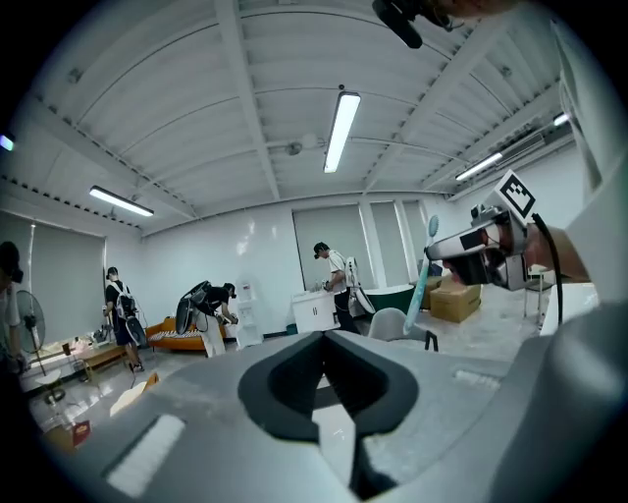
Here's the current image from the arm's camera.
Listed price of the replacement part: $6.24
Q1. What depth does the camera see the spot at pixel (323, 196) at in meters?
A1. 2.99

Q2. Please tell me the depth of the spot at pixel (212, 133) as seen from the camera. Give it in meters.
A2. 1.13

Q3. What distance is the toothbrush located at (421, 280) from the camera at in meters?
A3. 0.20

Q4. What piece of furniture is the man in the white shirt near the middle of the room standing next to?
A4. A white cabinet.

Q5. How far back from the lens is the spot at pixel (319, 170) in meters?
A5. 2.30

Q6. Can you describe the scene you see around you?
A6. I see a large white room with a ridged ceiling, strip lights and several people, some wearing backpack-like gear, working at different spots. Dark gripper jaws are in front of me, and on the right a hand-held device is near a light teal item. There are also cardboard boxes, a standing fan and some furniture around the room.

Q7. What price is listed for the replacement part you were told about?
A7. The replacement part is listed at $6.24.

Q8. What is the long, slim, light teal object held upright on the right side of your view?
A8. It is a toothbrush.

